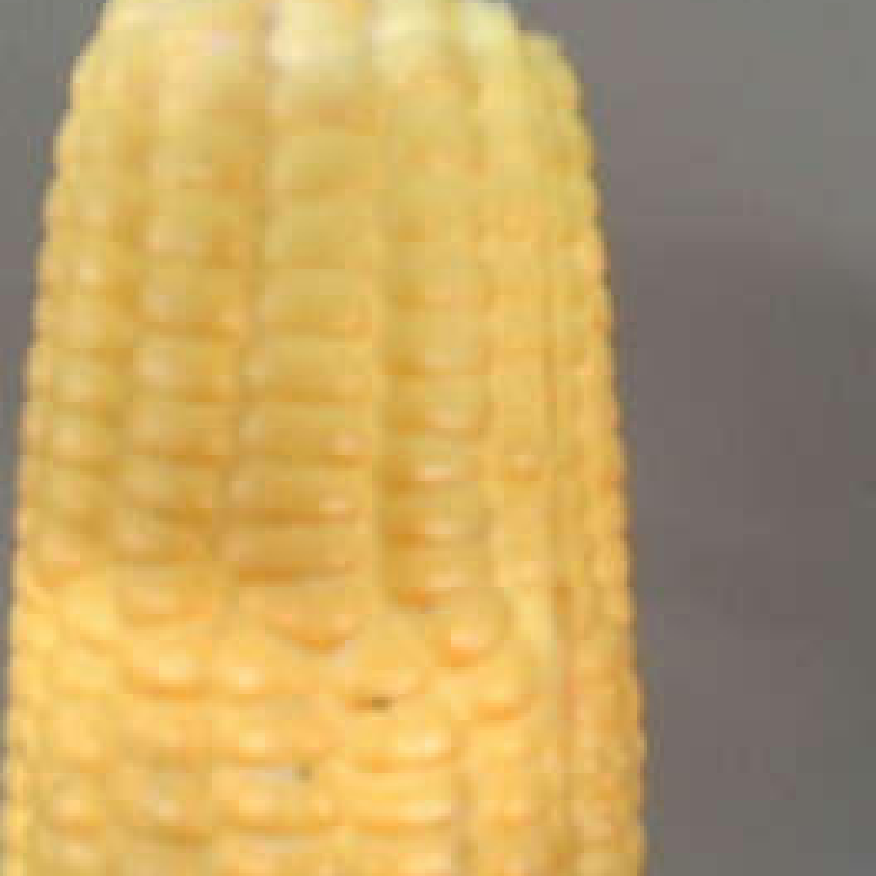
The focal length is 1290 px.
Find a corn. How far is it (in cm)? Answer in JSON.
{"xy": [323, 764], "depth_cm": 8.7}
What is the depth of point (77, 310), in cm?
9.0
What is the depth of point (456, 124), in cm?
9.3
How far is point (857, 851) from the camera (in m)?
0.61
